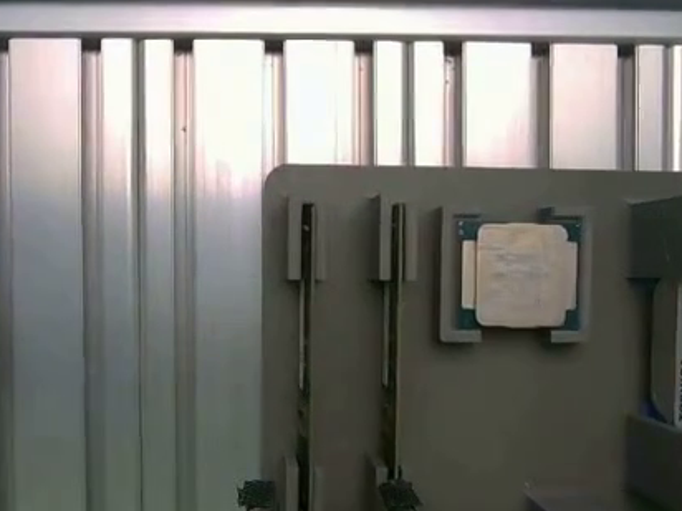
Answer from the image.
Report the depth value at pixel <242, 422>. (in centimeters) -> Roughly 28.0 cm.
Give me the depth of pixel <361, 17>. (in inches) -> Estimated at 11.7 in.
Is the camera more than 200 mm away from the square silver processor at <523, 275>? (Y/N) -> Y
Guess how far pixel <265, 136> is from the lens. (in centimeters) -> Looks like 28.9 cm.
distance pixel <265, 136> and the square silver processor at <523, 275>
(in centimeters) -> About 12.5 cm apart.
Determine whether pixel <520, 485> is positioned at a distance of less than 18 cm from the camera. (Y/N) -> N
